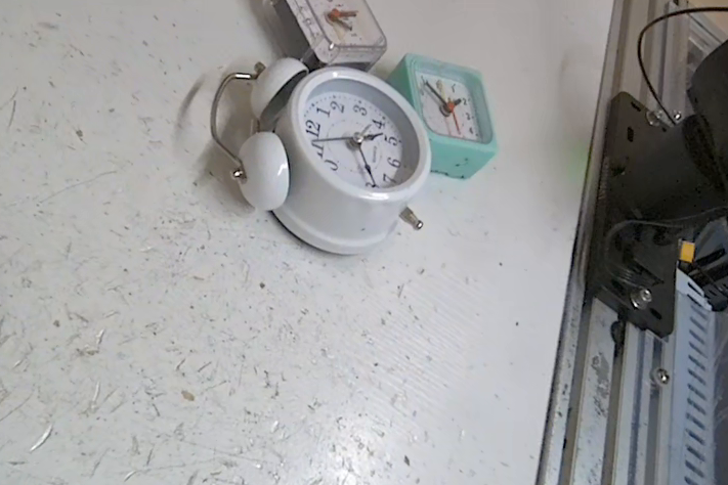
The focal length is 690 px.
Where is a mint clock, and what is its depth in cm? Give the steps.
Location: (439, 86)
Edges: (424, 57), (477, 168)
Size in the image = √((477 - 424)² + (168 - 57)²) = 123 px
True size ≈ 7.4 cm
Depth = focal length × true size / size in the image = 690 × 7.4 / 123 = 41.5 cm
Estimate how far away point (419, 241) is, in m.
0.401
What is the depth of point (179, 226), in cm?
33.3
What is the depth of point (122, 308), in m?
0.304
